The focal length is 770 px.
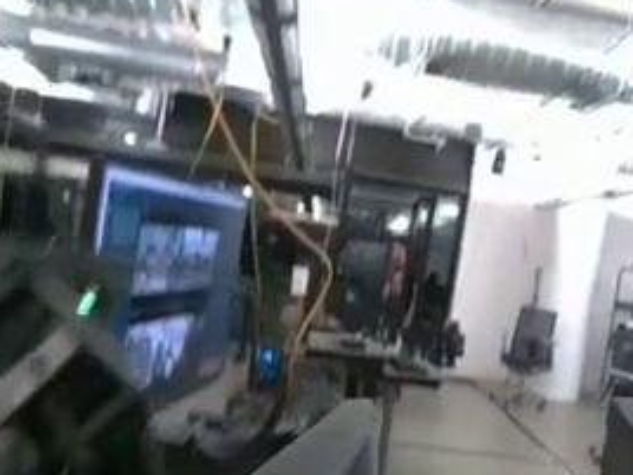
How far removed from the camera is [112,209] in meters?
1.14

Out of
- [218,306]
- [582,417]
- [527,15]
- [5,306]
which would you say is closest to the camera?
[5,306]

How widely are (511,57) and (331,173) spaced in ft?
5.39

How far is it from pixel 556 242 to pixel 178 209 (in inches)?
197.19

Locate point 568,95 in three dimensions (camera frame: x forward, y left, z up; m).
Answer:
(4.968, -1.670, 0.940)

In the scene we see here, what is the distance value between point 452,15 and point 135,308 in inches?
155.13

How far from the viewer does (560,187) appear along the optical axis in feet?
19.24

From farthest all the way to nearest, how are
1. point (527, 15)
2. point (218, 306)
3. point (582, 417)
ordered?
point (582, 417) > point (527, 15) > point (218, 306)

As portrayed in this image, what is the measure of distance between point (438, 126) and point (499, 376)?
2.01 metres

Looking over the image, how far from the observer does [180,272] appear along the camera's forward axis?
145.3cm

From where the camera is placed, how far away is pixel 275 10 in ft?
10.96

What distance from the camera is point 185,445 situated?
54.5 cm

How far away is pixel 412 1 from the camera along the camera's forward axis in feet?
15.70

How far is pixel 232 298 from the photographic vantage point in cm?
181.0

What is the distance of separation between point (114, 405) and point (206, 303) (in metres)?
1.35

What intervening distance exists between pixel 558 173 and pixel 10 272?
5951 millimetres

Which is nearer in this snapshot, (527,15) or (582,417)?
(527,15)

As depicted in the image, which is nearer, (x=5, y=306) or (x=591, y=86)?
(x=5, y=306)

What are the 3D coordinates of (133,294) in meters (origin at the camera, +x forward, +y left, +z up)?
(1.262, 0.286, -0.092)

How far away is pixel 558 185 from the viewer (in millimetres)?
5863

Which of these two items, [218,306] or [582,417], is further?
[582,417]

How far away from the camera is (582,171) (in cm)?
581.8

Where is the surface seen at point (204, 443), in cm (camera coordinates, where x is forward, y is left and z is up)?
(59.1, 8.4, -15.8)
